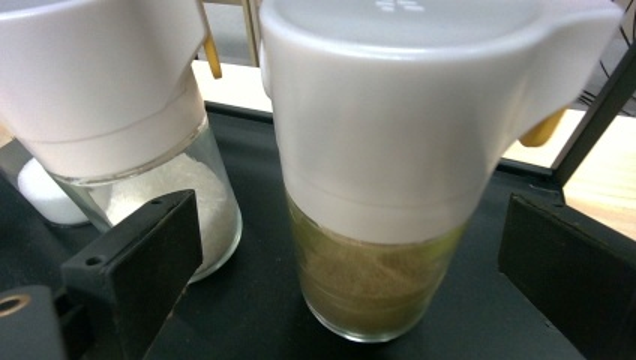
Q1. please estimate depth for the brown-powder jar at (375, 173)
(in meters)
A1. Maybe 0.067 m.

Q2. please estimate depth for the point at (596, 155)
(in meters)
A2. Maybe 0.246 m.

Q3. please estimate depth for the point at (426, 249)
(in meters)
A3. Maybe 0.088 m.

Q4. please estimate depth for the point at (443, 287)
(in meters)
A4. Maybe 0.161 m.

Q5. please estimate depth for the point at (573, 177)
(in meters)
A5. Maybe 0.229 m.

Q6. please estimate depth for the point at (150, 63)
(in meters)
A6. Maybe 0.095 m.

